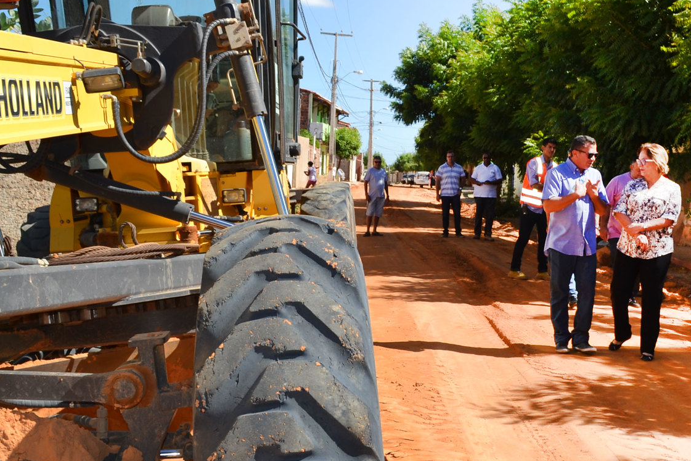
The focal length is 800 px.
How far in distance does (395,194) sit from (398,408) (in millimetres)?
42006

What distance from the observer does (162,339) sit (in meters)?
2.55

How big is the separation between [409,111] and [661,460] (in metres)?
37.6

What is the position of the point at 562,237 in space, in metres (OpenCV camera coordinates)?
(2.07, 0.07, 7.45)

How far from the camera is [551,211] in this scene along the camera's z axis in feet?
24.6

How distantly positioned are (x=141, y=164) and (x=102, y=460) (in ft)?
8.23

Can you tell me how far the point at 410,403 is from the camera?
5.91 metres

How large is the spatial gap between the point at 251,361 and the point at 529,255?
1352cm

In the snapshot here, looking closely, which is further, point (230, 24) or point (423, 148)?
point (423, 148)

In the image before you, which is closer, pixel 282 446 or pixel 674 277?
pixel 282 446

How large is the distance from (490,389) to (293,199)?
7.08ft

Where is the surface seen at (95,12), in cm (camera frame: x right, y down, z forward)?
(-123, -109, 423)

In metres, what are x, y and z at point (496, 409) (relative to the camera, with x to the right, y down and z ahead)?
(1.10, 1.31, 5.76)

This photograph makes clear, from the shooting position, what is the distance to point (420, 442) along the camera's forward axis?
5.12m

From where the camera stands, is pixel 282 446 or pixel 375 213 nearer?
pixel 282 446

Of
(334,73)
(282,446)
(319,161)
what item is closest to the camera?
(282,446)

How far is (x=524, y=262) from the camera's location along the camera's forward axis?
13.9 meters

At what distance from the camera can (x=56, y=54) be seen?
3093 mm

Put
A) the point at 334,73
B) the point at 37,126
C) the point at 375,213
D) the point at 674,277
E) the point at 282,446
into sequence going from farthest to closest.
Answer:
1. the point at 334,73
2. the point at 375,213
3. the point at 674,277
4. the point at 37,126
5. the point at 282,446

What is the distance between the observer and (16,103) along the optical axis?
2.76 metres

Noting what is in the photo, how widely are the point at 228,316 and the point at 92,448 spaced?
2.28 feet

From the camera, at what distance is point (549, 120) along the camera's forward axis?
595 inches

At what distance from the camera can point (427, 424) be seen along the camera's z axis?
17.9ft
